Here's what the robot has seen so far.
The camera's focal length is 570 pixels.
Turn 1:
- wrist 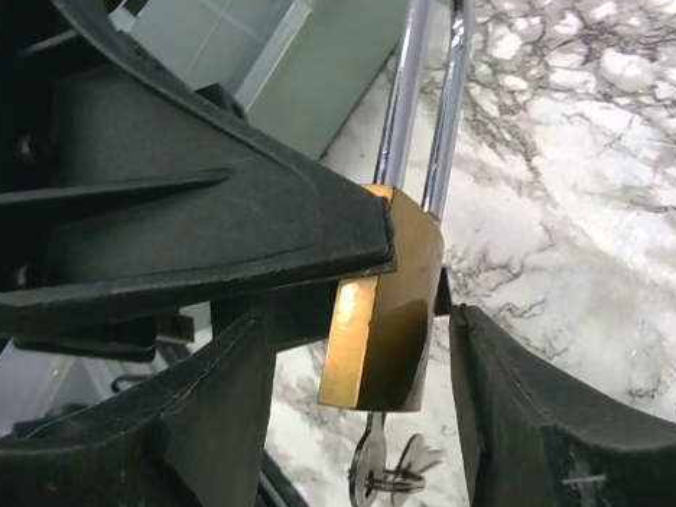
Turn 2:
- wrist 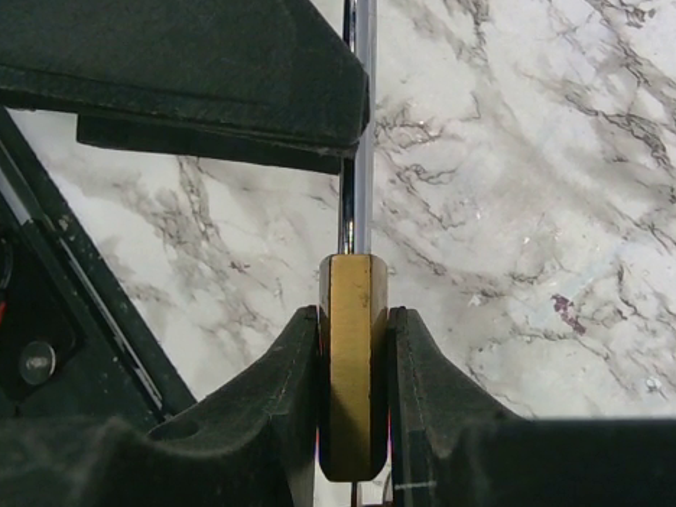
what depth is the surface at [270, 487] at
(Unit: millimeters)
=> 62 millimetres
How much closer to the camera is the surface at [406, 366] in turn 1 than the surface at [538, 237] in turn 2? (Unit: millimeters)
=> 190 millimetres
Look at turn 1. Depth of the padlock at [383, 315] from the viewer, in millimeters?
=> 112 millimetres
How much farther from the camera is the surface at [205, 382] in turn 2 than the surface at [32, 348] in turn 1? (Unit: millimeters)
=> 229 millimetres
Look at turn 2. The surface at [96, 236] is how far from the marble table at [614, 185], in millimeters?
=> 347 millimetres
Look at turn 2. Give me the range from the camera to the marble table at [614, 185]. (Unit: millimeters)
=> 299 millimetres
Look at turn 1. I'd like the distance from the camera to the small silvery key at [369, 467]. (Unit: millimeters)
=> 130 millimetres
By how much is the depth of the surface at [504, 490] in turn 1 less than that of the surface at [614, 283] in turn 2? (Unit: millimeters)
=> 205 millimetres
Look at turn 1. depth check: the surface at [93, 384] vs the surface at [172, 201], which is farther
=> the surface at [93, 384]
